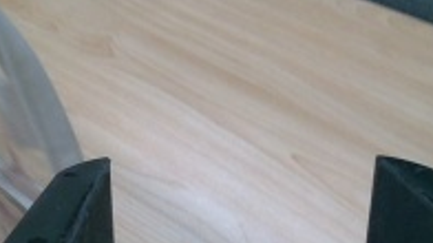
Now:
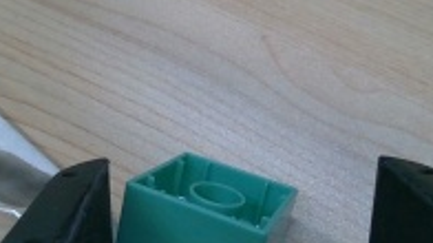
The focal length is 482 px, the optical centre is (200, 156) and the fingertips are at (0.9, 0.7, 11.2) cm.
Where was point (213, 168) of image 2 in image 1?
out of view
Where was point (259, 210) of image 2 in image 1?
out of view
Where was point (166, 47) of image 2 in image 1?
[188, 224]
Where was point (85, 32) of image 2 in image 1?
[143, 209]
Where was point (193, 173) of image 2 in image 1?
out of view
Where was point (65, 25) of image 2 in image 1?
[131, 203]
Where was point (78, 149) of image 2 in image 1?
out of view
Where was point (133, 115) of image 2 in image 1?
out of view
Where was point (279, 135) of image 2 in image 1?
out of view
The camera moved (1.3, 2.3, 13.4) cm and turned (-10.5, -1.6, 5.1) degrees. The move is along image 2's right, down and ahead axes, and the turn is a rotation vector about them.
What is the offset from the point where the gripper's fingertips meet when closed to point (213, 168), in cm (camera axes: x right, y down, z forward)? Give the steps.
In image 1: out of view, so can't triangulate
Depth by eye ≈ 10.2 cm
Right of the camera = (x − centre x) × depth / focal length = (213 − 200) × 10.2 / 482 = 0.3 cm
Down from the camera = (y − centre y) × depth / focal length = (168 − 156) × 10.2 / 482 = 0.3 cm
Offset = (right, down, depth) − fingertips = (0.3, 0.3, 10.2) − (0.9, 0.7, 11.2) = (-0.6, -0.4, -1.0) cm
Between the fingers? yes
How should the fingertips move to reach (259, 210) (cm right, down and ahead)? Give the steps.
In image 1: out of view, so can't triangulate
Depth by eye ≈ 9.8 cm
Right of the camera = (x − centre x) × depth / focal length = (259 − 200) × 9.8 / 482 = 1.2 cm
Down from the camera = (y − centre y) × depth / focal length = (210 − 156) × 9.8 / 482 = 1.1 cm
Offset = (right, down, depth) − fingertips = (1.2, 1.1, 9.8) − (0.9, 0.7, 11.2) = (0.3, 0.4, -1.4) cm
Between the fingers? yes
